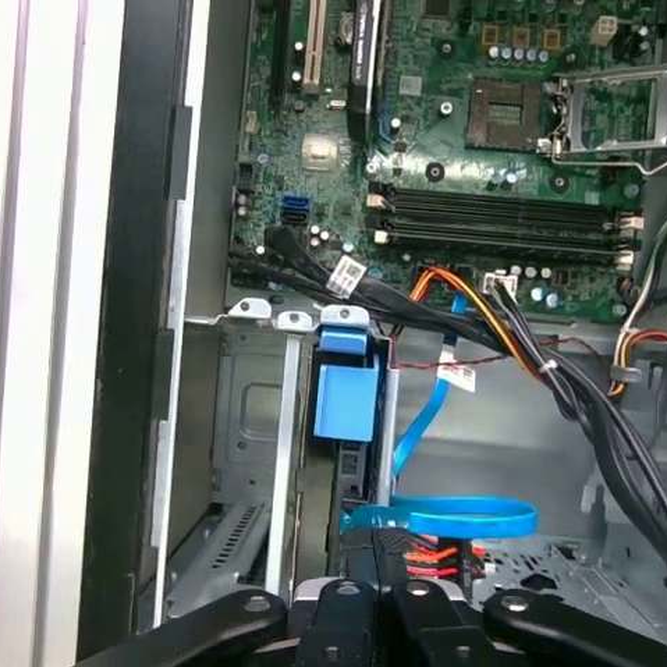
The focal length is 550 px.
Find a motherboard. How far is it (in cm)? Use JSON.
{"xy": [421, 132], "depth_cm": 33.4}
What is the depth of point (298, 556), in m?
0.21
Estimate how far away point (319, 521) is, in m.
0.20
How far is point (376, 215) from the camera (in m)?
0.33
